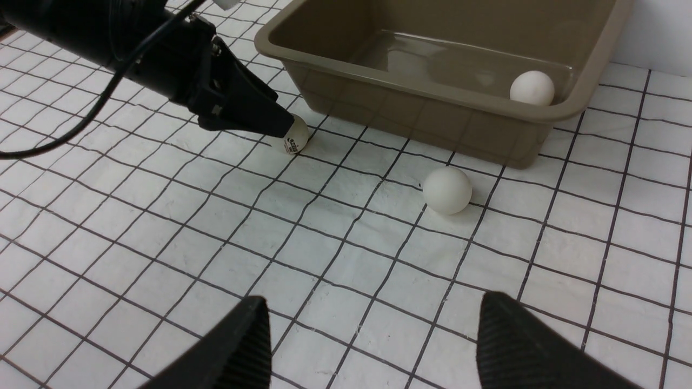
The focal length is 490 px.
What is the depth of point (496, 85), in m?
0.521
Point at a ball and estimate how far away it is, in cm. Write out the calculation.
Position in the image: (447, 189)
Opposite edges: (425, 201), (469, 179)
Size in the image = √((469 - 425)² + (201 - 179)²) = 49 px
Real size ≈ 4.0 cm
Depth = focal length · real size / size in the image = 490 · 4.0 / 49 = 40.0 cm
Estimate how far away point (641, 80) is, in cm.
50.1
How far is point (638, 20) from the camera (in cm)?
48.4
